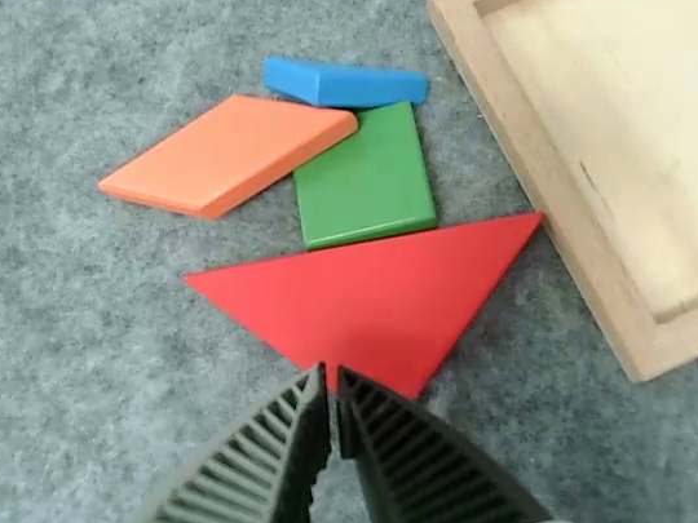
Compute the depth of the green square in camera coordinates. (in m) Number only.
0.160
is the green square thinner than 0.057 meters across
Answer yes or no.
yes
